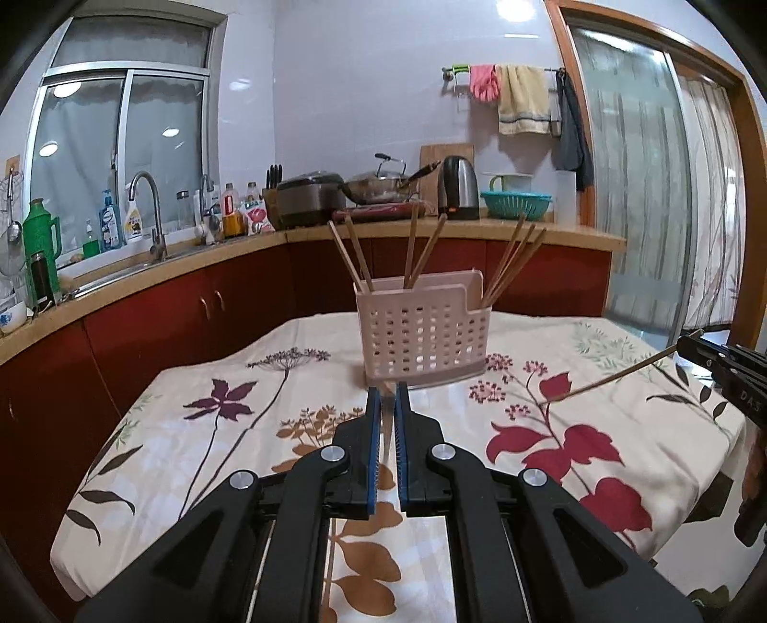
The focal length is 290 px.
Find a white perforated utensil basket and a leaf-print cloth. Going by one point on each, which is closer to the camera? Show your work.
White perforated utensil basket: at (422, 336), depth ≈ 38.3 cm
Leaf-print cloth: at (621, 424), depth ≈ 27.5 cm
Depths: 27.5 < 38.3
Closer to the camera: leaf-print cloth
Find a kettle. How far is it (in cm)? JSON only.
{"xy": [456, 187], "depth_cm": 87.4}
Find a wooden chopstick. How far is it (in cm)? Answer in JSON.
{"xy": [342, 249], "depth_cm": 39.3}
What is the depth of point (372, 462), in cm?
7.8
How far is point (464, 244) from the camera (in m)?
0.79
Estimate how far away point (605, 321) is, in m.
0.56
